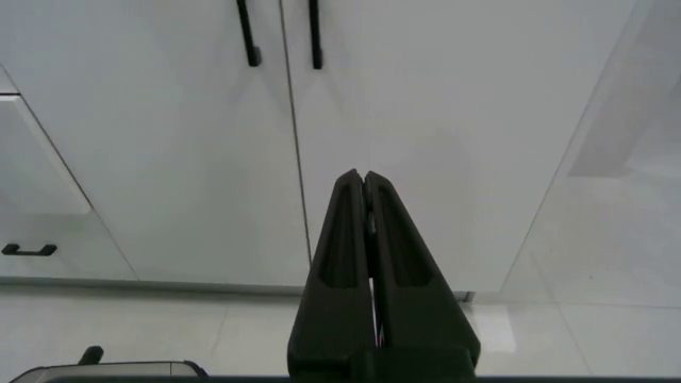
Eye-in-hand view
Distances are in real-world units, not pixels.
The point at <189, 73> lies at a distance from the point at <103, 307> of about 0.672 metres.
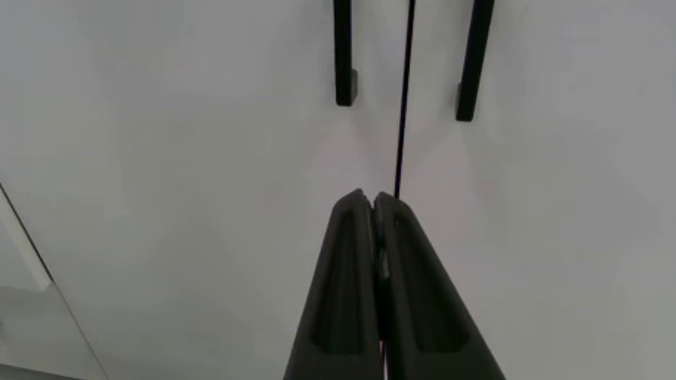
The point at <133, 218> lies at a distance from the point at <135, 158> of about 0.072 metres.
